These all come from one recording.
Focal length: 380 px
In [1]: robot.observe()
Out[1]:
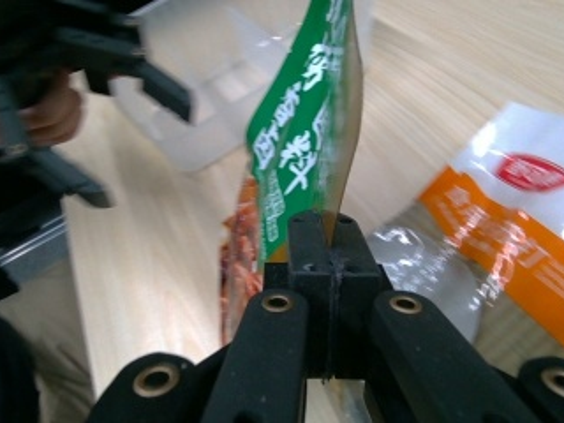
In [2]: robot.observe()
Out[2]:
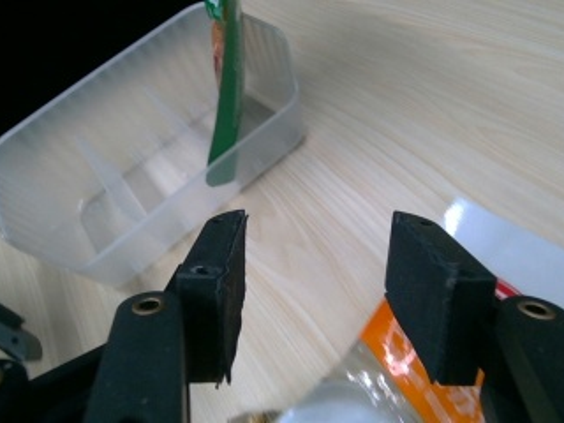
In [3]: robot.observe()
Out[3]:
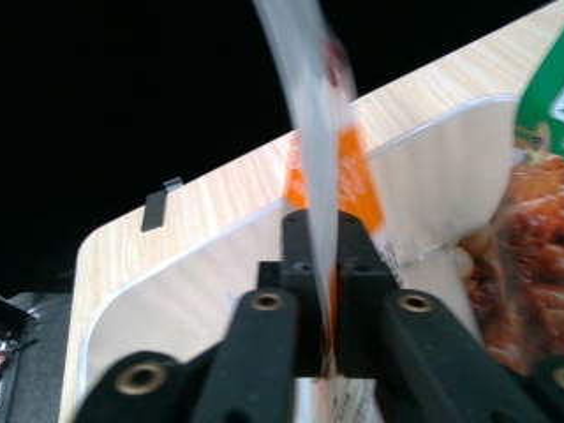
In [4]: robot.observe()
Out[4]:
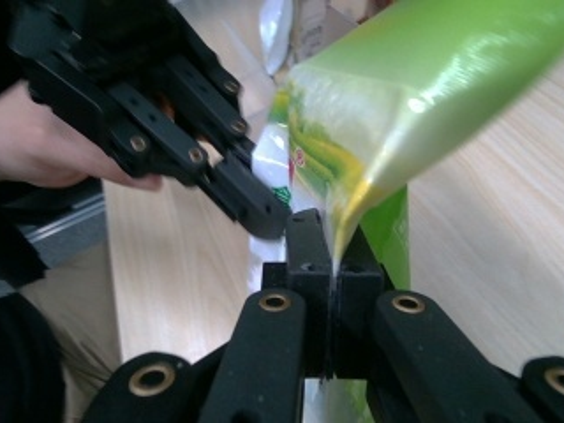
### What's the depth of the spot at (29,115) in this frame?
7.9 inches

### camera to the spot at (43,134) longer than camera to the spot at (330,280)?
Yes

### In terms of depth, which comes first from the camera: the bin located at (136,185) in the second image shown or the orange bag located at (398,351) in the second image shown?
The orange bag

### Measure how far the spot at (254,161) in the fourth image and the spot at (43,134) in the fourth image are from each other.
4.8 inches

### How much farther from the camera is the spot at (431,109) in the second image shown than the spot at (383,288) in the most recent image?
9.5 inches

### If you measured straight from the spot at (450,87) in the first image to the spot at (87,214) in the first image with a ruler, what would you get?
13.8 inches

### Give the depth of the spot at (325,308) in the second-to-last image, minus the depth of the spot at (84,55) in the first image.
-5.4 inches

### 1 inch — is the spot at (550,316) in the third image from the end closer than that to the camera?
No

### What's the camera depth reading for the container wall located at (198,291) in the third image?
8.0 inches

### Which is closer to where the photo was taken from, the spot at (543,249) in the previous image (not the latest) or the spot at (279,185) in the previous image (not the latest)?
The spot at (543,249) in the previous image (not the latest)

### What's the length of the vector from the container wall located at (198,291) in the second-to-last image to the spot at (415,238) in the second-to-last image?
5.2 inches

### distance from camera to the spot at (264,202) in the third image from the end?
12.5 inches

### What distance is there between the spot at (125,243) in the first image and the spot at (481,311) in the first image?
10.7 inches

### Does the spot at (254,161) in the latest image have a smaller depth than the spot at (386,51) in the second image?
Yes

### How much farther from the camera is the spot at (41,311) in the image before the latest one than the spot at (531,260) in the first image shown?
41.6 inches

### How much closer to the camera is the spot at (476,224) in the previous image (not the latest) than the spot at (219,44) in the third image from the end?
3.0 inches

